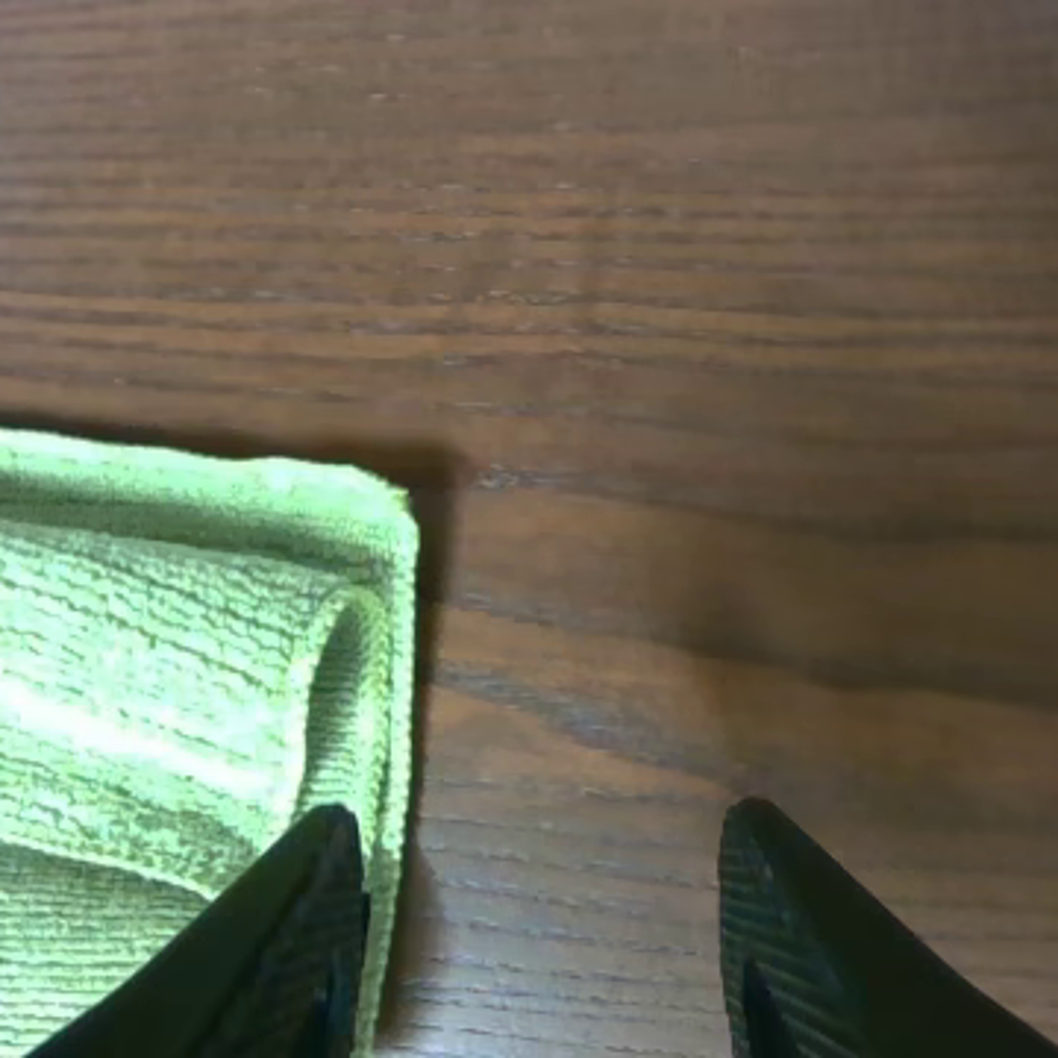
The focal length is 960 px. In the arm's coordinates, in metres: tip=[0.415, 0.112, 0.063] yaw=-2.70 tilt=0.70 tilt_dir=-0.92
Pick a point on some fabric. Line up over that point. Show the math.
Fabric: pixel (4, 659)
Spot straight below the gripper: (604, 833)
Offset right in the image ≈ -0.105 m
Offset up in the image ≈ 0.029 m
Image right, in the arm's axes = (cos(yaw), sin(yaw)) = (cos(-2.70), sin(-2.70)) = (-0.904, -0.427)
Image up, in the arm's axes = (-sin(yaw), cos(yaw)) = (0.427, -0.904)
Move = offset right × image right + offset up × image up = -0.105 × (-0.904, -0.427) + 0.029 × (0.427, -0.904) = (0.107, 0.019) m
Target = tip + move = (0.415, 0.112) + (0.107, 0.019) = (0.522, 0.131) m
Length of the move = √(0.107² + 0.019²) = 0.109 m
Lined up before the move (within 0.02 m)? 0.109 ≥ 0.02, so no
